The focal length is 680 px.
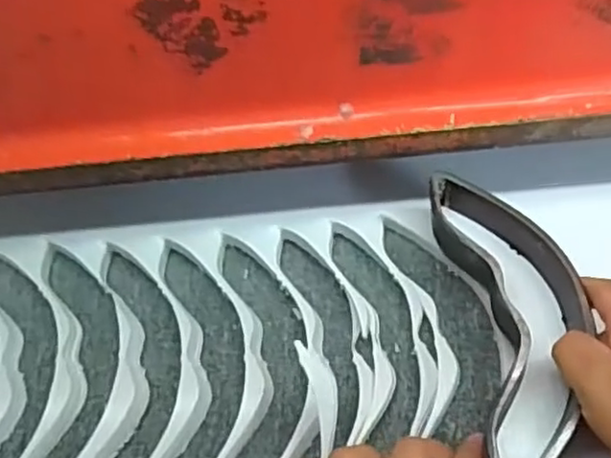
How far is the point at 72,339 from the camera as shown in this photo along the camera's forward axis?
0.466 m

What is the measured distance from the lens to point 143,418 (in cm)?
43.1

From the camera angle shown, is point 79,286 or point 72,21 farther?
point 79,286

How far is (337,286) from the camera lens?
47.2 centimetres

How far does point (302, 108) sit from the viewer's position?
0.437m

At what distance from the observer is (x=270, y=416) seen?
1.394ft

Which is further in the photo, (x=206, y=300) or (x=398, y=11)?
(x=206, y=300)

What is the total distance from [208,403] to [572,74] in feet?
1.002

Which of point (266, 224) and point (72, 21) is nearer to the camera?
point (72, 21)

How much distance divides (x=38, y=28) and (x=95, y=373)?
21.6 cm

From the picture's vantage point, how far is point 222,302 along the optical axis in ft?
1.572

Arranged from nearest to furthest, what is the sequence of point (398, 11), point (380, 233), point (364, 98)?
point (398, 11)
point (364, 98)
point (380, 233)

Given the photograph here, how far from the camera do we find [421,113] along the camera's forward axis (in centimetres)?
42.7

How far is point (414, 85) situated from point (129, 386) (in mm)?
259

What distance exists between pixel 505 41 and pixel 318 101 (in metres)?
0.118

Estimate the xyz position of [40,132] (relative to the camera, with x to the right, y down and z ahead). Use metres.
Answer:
(-0.162, -0.059, 0.439)

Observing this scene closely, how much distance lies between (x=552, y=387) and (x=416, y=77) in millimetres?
203

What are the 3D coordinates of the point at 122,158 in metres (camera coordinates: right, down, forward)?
(-0.114, -0.044, 0.444)

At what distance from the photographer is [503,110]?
0.425 meters

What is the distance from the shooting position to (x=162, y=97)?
1.387ft

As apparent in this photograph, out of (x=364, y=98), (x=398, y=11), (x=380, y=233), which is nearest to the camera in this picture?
(x=398, y=11)

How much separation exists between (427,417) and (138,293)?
220 millimetres

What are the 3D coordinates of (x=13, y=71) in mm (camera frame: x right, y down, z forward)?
(-164, -89, 408)
